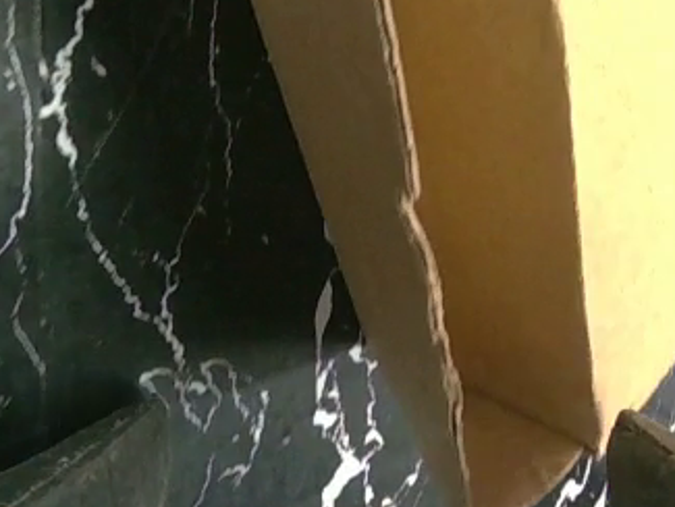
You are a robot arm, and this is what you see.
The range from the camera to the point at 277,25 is 13.3 cm.
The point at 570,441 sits 15.4 cm from the camera.
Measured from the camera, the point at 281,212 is 16.1 cm away.
